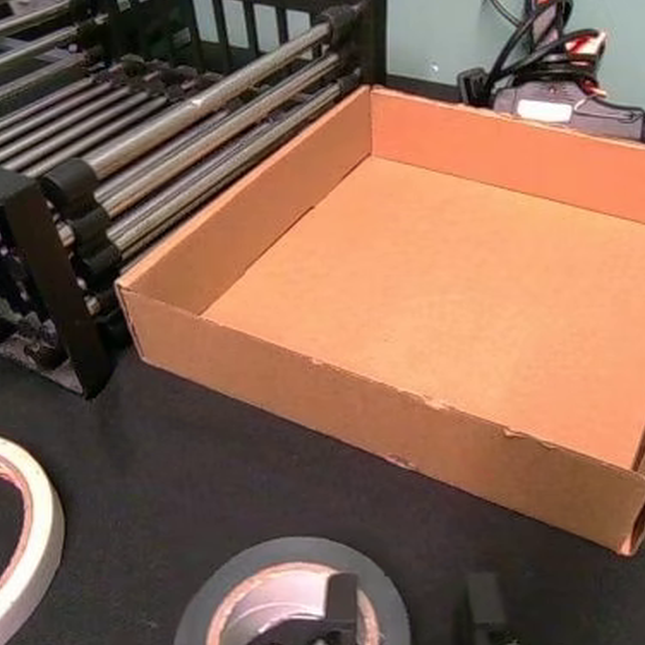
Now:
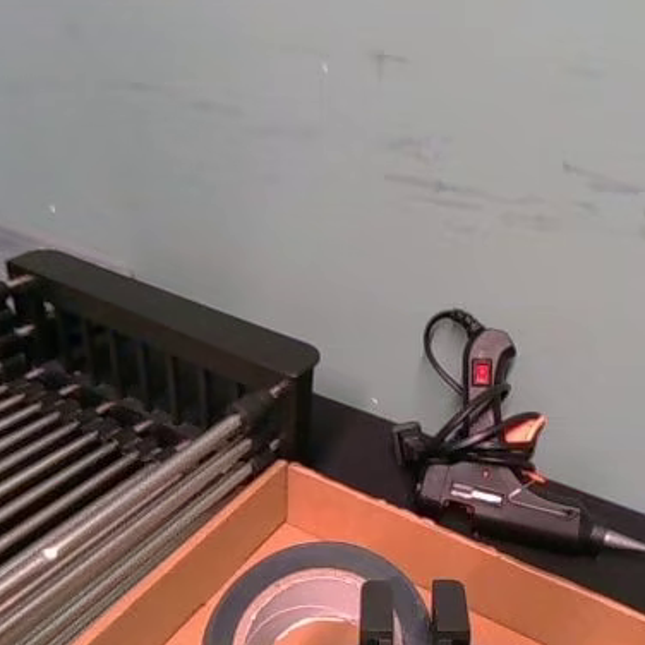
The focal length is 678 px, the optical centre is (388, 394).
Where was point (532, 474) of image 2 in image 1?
[595, 88]
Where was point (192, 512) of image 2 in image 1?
[296, 115]
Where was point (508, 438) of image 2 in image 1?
[572, 51]
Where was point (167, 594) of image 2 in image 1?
[285, 179]
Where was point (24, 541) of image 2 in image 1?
hidden
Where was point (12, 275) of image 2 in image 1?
out of view
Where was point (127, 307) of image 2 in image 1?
out of view
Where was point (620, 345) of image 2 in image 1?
out of view
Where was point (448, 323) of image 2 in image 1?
out of view
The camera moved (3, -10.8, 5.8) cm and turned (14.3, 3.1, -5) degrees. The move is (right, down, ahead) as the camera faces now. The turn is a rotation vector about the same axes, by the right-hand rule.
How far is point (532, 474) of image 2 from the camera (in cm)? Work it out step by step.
Match in image 1: (595, 88)
Lens distortion: small
With the camera's turn undone = (595, 88) rotated by (-14.3, -3.1, 5) degrees = (559, 293)
Disparity in y = 293 - 474 = -181 px
Pixels from centre = 293 - 394 = -101 px
Depth = (focal length · move down - pixels from centre · move ahead) / disparity = (678 · (-10.8) - (-101) · 5.8) / (-181) = (-7322.4 - (-585.8)) / (-181) = -6736.6 / (-181) = 37.2 cm
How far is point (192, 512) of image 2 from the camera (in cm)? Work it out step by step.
Match in image 1: (296, 115)
Lens distortion: small
With the camera's turn undone = (296, 115) rotated by (-14.3, -3.1, 5) degrees = (282, 288)
Disparity in y = 288 - 512 = -224 px
Pixels from centre = 288 - 394 = -106 px
Depth = (focal length · move down - pixels from centre · move ahead) / disparity = (678 · (-10.8) - (-106) · 5.8) / (-224) = (-7322.4 - (-614.8)) / (-224) = -6707.6 / (-224) = 29.9 cm
